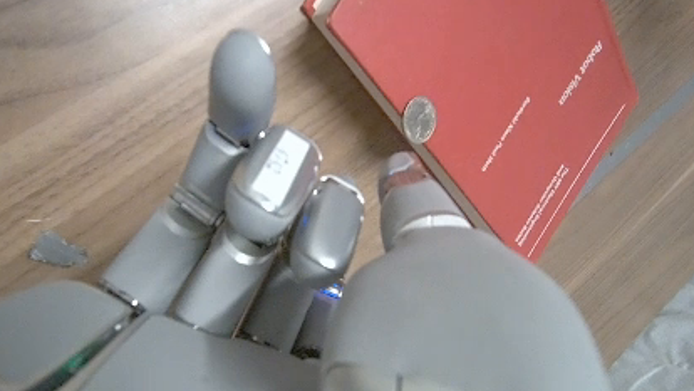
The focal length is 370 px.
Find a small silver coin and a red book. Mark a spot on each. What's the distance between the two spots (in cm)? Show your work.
Small silver coin: at (419, 116), depth ≈ 20.8 cm
Red book: at (493, 64), depth ≈ 22.4 cm
Gap across the image ≈ 5.9 cm
Depth gap = 22.4 − 20.8 = 1.6 cm
Total distance = √(gap across the image² + depth gap²) = √(5.9² + 1.6²) = 6.1 cm
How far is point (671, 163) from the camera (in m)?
0.416
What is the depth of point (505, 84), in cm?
23.2
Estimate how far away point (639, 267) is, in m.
0.446
